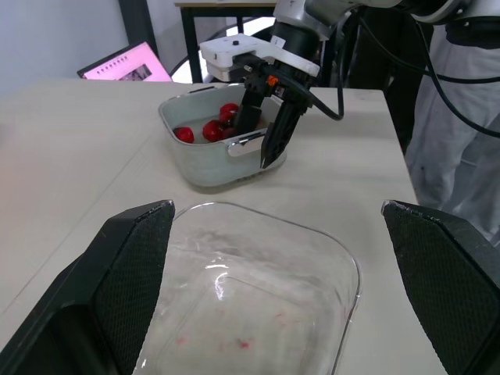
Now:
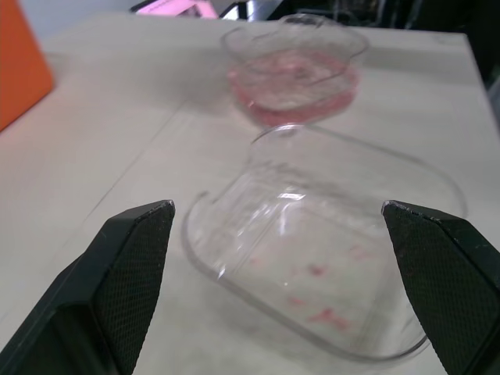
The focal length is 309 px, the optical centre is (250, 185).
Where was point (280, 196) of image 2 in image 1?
[210, 266]
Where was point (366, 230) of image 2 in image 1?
[292, 294]
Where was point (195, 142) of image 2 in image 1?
hidden
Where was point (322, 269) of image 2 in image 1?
[249, 342]
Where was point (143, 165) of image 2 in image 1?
[74, 242]
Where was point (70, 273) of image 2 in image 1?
on the gripper
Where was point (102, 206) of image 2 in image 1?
[26, 293]
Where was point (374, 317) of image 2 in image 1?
out of view
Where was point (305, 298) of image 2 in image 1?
out of view
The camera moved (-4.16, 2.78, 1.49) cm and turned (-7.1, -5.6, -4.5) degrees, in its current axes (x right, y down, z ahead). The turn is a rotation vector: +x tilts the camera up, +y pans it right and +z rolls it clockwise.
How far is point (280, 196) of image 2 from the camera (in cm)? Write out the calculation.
Same point in image 1: (210, 266)
Lens distortion: small
Corrected for the turn = (210, 266) rotated by (7.1, 5.6, 4.5) degrees = (236, 224)
Parallax in x = 236 − 280 = -44 px
Pixels from centre = 236 − 250 = -14 px
Depth = (focal length × move right − pixels from centre × move ahead) / parallax = (309 × (-4.16) − (-14) × 1.49) / (-44) = (-1285.44 − (-20.86)) / (-44) = -1264.58 / (-44) = 28.7 cm
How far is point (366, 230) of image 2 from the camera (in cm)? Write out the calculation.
Same point in image 1: (292, 294)
Lens distortion: small
Corrected for the turn = (292, 294) rotated by (7.1, 5.6, 4.5) degrees = (314, 258)
Parallax in x = 314 − 366 = -52 px
Pixels from centre = 314 − 250 = 64 px
Depth = (focal length × move right − pixels from centre × move ahead) / parallax = (309 × (-4.16) − 64 × 1.49) / (-52) = (-1285.44 − 95.36) / (-52) = -1380.8 / (-52) = 26.6 cm
